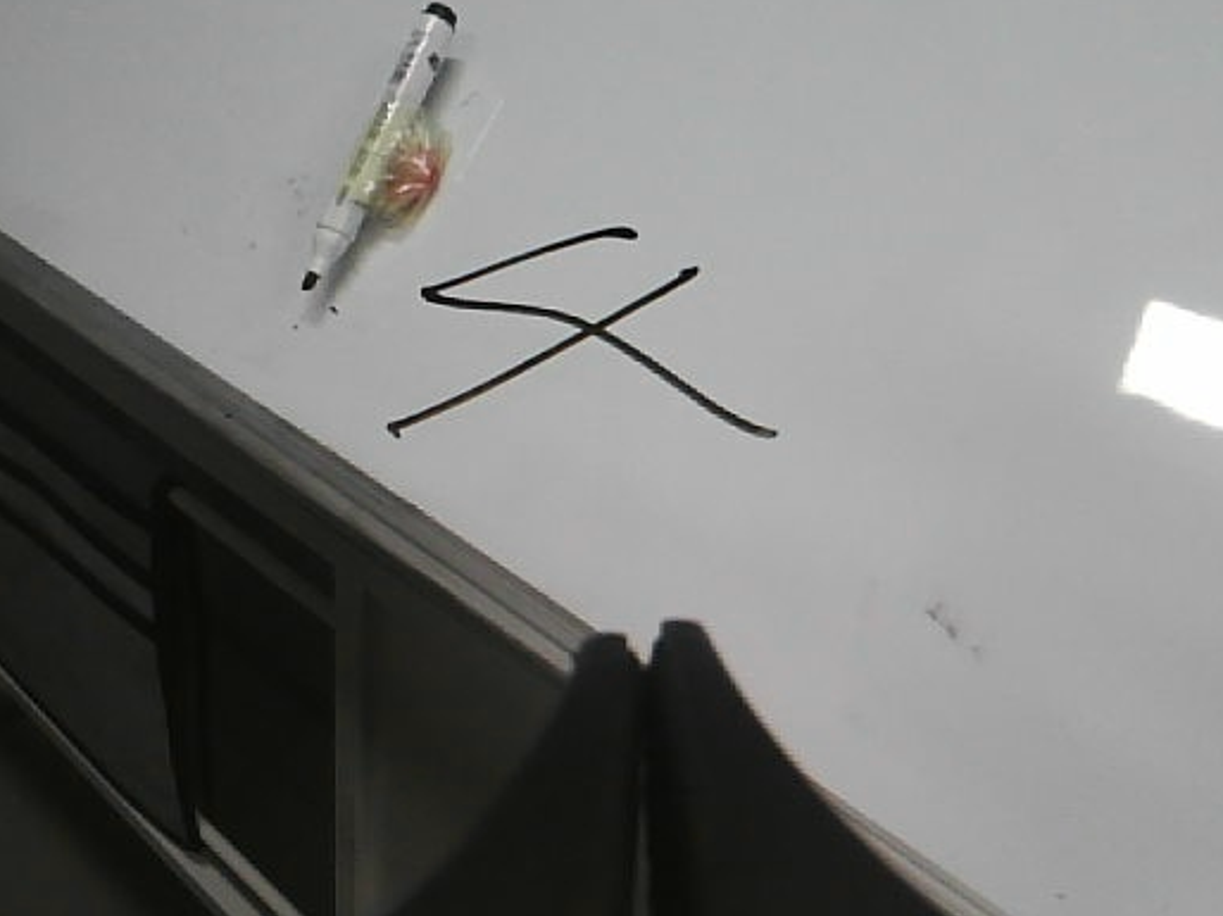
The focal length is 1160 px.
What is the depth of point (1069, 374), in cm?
34.8
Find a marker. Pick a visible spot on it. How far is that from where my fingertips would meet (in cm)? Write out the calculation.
Where the fingertips would meet: pixel (657, 714), depth ≈ 11.7 cm
Marker: pixel (419, 60), depth ≈ 46.5 cm
Forward = object depth - fingertip depth = 46.5 - 11.7 = 34.8 cm
Right of the fingertips ≈ -9.2 cm
Down from the fingertips ≈ -16.6 cm
Distance = √(forward² + right² + down²) = √(34.8² + (-9.2)² + (-16.6)²) = 39.6 cm
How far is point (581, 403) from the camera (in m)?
0.41
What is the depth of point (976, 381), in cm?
35.7
